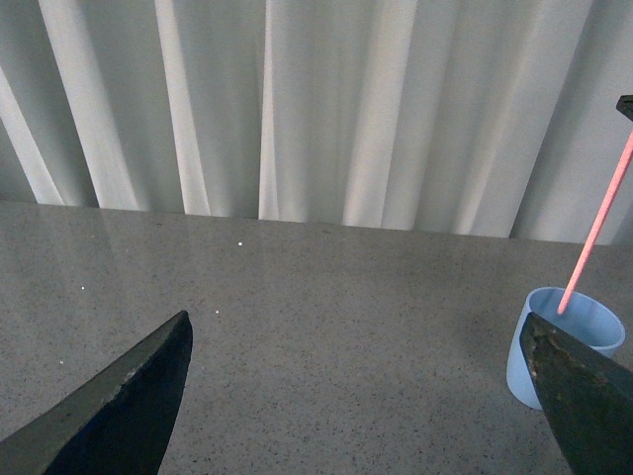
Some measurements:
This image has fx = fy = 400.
In this photo, does the surface at (624, 263) lie less than 300 mm from the point the shot was taken from?
[A] No [B] Yes
-> A
The surface at (445, 240) further away than the surface at (356, 44)?
[A] Yes [B] No
-> A
In the actual world, the surface at (193, 134) is how far from the surface at (490, 29)?
[A] 435 mm [B] 117 mm [C] 226 mm [D] 61 mm
-> A
